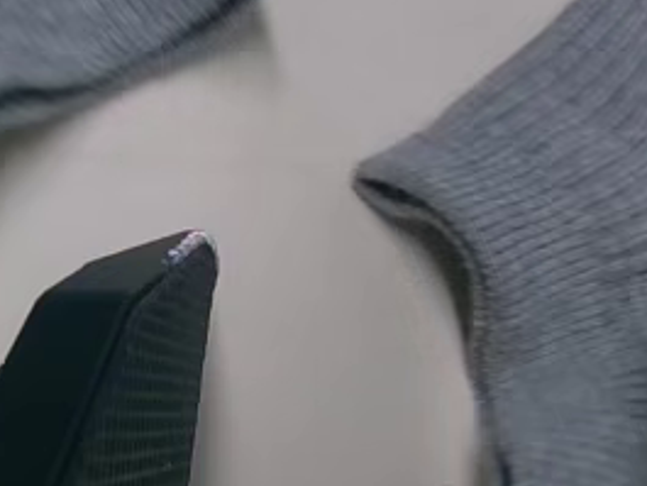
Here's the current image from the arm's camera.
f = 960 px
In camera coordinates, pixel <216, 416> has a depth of 116 mm.
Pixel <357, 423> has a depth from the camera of 120 mm.
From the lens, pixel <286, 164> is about 126 mm away.
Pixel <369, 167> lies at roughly 126 mm from the camera.
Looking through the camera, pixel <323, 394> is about 120 mm away.
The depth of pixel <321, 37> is 135 mm.
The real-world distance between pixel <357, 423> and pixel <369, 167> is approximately 33 mm.
